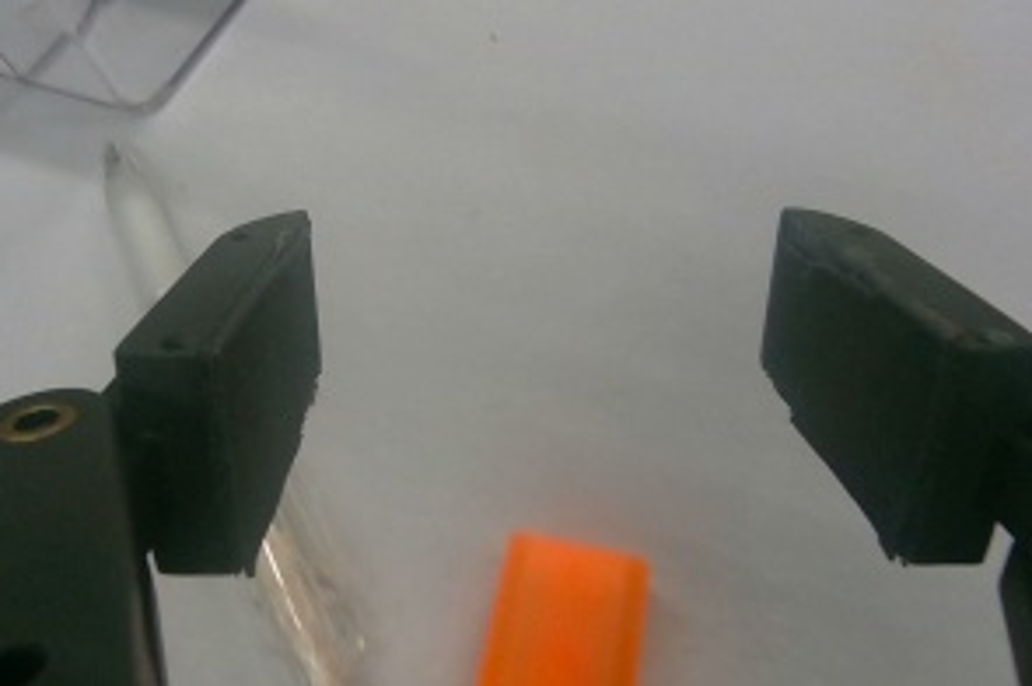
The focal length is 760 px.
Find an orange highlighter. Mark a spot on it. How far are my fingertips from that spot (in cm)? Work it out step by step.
Where the fingertips would meet: at (548, 327), depth ~ 11.2 cm
Orange highlighter: at (575, 589), depth ~ 12.2 cm
Ahead = object depth - fingertip depth = 12.2 - 11.2 = 1.0 cm
Right of the fingertips ~ 0.5 cm
Down from the fingertips ~ 4.3 cm
Straight-line distance = sqrt(ahead**2 + right**2 + down**2) = sqrt(1.0**2 + 0.5**2 + 4.3**2) = 4.4 cm
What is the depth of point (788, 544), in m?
0.139
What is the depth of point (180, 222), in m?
0.186
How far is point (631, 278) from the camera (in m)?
0.170
